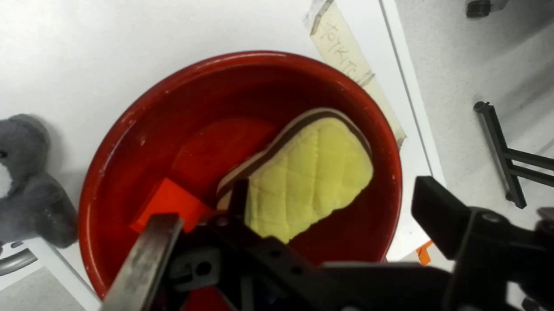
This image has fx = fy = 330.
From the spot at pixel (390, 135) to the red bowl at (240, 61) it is 3.3 in.
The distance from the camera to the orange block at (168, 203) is 6.7 in.
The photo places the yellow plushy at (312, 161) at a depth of 6.1 in.
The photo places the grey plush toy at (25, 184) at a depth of 5.8 in.
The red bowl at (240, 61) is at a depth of 5.5 in.
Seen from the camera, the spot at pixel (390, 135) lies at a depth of 6.6 in.
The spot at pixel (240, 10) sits 7.2 in from the camera.
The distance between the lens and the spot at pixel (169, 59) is 7.0 in.
